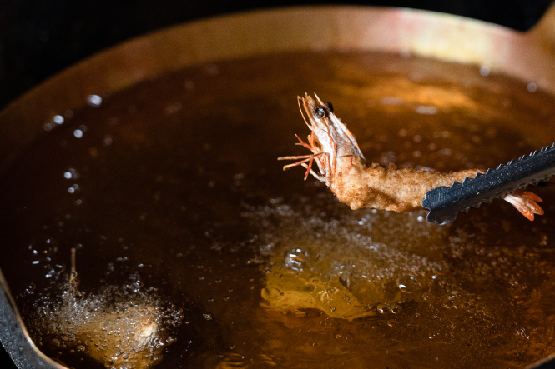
grip width for the shrimp at (374, 177):
25 mm
the shrimp at (374, 177) range from camera:
453 mm
